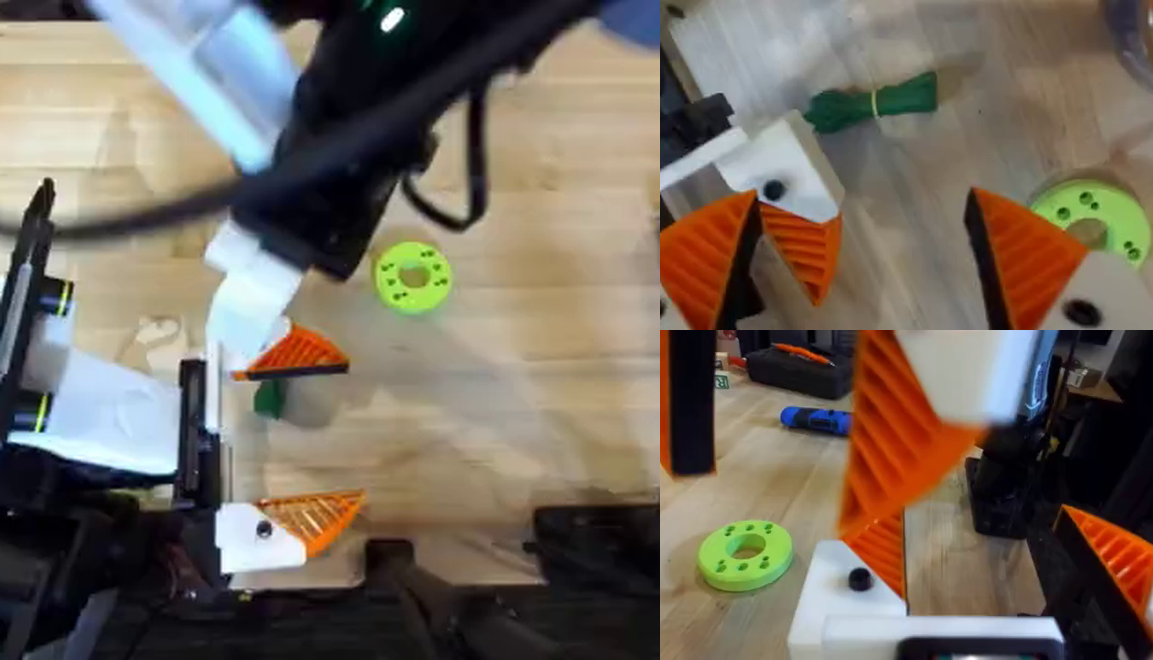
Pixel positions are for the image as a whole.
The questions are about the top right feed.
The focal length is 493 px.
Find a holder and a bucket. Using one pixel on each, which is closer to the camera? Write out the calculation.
Holder: at (1107, 205), depth ≈ 35.7 cm
Bucket: at (1129, 35), depth ≈ 28.3 cm
Depths: 28.3 < 35.7
Closer to the camera: bucket
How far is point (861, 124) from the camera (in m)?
0.387
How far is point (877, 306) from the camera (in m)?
0.437
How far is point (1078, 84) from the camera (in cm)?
35.3
